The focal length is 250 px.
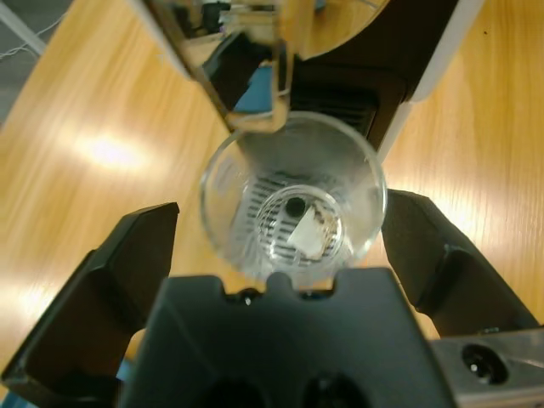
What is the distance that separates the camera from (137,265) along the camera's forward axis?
8.2 centimetres

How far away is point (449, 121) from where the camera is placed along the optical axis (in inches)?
8.18

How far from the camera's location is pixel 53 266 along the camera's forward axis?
22.8 cm

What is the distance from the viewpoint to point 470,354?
0.047m

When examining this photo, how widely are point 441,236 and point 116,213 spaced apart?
9.91 inches

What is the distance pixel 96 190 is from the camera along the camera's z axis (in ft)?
0.792

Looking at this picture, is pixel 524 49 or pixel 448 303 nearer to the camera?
pixel 448 303

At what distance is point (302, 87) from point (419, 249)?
71 millimetres

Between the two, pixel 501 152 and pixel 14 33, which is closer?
pixel 501 152

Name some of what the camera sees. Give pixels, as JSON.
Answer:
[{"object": "small clear glass tumbler", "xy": [340, 178]}]

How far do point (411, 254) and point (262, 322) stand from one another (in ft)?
0.216

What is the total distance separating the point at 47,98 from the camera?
0.285 m

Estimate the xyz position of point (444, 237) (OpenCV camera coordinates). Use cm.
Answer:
(5.0, 0.5, 7.5)

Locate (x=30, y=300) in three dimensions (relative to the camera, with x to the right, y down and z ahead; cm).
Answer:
(-22.4, 7.3, 22.3)

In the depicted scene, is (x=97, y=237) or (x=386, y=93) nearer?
(x=386, y=93)

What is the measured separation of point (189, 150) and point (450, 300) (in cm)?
22.9

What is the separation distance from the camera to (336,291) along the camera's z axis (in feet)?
0.171

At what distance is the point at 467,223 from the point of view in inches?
7.34
